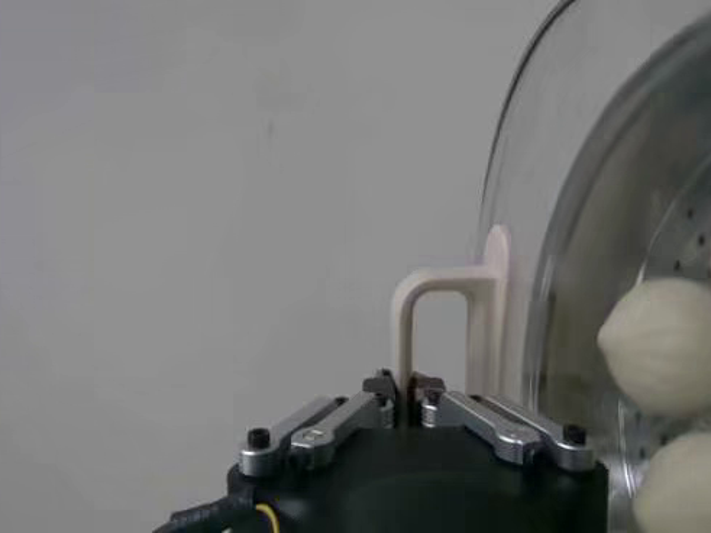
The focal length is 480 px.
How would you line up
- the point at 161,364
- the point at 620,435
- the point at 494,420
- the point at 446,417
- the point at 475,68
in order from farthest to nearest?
the point at 161,364
the point at 475,68
the point at 620,435
the point at 446,417
the point at 494,420

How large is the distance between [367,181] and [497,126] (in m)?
0.143

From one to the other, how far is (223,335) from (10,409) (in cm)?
25.4

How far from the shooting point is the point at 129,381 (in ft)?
1.715

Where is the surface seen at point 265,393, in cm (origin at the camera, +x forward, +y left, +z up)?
(51.2, 9.5, -13.5)

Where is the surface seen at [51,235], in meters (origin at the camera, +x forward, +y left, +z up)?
(0.516, 0.322, 0.033)

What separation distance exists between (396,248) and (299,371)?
16.6 centimetres

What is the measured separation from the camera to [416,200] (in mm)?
488

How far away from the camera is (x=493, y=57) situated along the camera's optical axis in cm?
47.2

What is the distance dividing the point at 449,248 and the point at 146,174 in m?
0.324

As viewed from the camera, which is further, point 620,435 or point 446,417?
point 620,435

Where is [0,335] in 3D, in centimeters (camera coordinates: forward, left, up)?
(52.8, 38.4, -7.4)

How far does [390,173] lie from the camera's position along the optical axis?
1.598 feet

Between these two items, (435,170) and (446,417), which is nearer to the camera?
(446,417)

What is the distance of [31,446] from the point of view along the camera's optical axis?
53.5 centimetres

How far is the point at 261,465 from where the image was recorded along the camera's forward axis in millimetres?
147

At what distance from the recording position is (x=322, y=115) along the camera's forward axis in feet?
1.595

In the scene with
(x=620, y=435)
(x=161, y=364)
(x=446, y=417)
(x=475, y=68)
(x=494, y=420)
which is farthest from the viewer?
(x=161, y=364)

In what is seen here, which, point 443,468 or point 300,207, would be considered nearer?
point 443,468

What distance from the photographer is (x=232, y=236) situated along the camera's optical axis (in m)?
0.503

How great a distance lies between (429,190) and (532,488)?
1.251ft

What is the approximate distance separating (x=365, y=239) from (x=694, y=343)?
0.314m

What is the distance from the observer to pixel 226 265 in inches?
19.89
